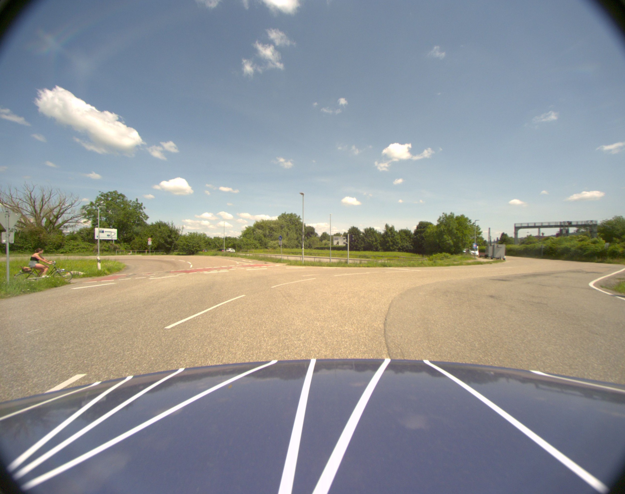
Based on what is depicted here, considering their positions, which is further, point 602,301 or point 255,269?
point 255,269

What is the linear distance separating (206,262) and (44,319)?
808 inches

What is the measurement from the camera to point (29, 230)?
4266 centimetres

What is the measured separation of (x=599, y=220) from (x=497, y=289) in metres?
94.1

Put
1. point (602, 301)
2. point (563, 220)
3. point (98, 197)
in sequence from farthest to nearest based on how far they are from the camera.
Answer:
point (563, 220) > point (98, 197) > point (602, 301)

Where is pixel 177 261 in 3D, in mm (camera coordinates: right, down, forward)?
(-17223, 1457, 27763)

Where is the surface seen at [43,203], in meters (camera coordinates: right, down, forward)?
(-61.98, -10.46, 50.39)

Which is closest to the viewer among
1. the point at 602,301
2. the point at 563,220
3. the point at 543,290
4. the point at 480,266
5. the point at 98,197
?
the point at 602,301

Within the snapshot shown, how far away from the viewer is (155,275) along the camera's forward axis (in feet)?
47.6

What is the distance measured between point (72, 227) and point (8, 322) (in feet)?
237

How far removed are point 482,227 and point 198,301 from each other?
66.7m

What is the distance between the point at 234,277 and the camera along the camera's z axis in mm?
12701

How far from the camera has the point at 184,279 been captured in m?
12.5

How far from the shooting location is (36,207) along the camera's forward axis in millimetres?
46101

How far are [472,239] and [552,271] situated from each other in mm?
32791

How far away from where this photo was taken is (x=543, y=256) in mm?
42544

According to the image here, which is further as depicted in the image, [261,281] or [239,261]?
[239,261]

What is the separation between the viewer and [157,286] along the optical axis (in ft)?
33.7

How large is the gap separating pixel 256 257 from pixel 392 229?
56350 mm

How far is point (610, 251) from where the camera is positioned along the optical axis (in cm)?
2745

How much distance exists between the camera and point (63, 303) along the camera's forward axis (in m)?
7.44

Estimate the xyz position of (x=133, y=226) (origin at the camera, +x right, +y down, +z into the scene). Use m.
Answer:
(-45.91, -5.87, 56.02)

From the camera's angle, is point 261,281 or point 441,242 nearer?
point 261,281
